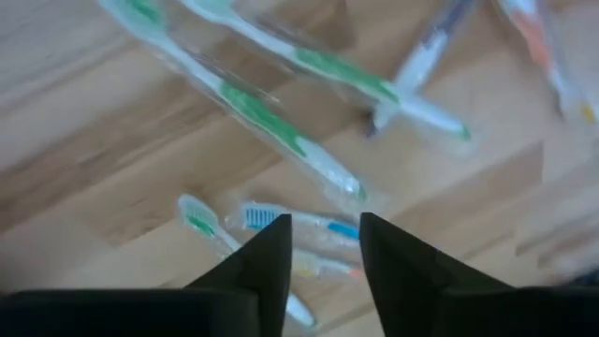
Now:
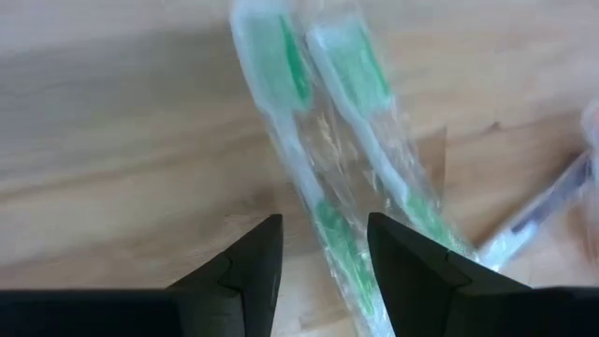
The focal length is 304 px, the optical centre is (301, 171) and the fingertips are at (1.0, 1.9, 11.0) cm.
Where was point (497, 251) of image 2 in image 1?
[415, 69]
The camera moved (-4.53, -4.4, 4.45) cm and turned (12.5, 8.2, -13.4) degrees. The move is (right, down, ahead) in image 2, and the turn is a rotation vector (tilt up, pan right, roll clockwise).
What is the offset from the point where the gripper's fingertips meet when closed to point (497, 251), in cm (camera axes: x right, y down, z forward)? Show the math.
In image 1: (415, 69)
Lens distortion: small
Without the rotation = (415, 69) rotated by (-12.5, -8.2, 13.4) degrees = (376, 163)
Shift in x = 376 - 497 = -121 px
Pixels from centre = 376 - 301 = 75 px
Depth = (focal length * move right - pixels from centre * move ahead) / shift = (304 * (-4.53) - 75 * 4.45) / (-121) = (-1377.12 - 333.75) / (-121) = -1710.87 / (-121) = 14.1 cm
Right of the camera = (x - centre x) * depth / focal length = (497 - 301) * 14.1 / 304 = 9.1 cm
Down from the camera = (y - centre y) * depth / focal length = (251 - 171) * 14.1 / 304 = 3.7 cm
From the fingertips = (right, down, depth) - fingertips = (9.1, 3.7, 14.1) - (1.0, 1.9, 11.0) = (8.1, 1.8, 3.1) cm
Is that point where the fingertips would close? no
